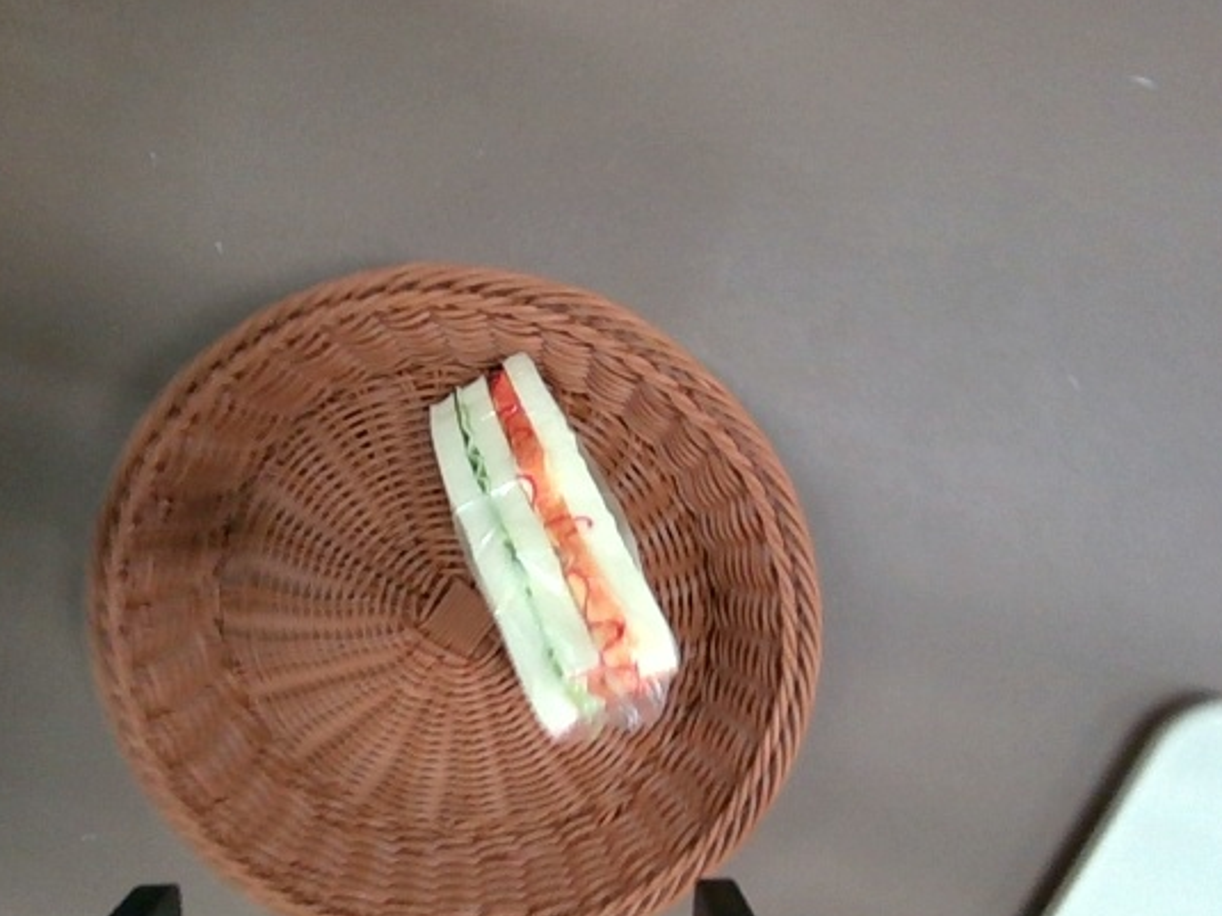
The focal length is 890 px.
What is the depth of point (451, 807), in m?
0.410
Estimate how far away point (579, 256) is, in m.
0.368
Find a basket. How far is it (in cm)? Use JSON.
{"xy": [266, 675], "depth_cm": 39.5}
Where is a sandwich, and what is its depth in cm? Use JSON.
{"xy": [551, 547], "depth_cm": 30.9}
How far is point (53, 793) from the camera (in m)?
0.420
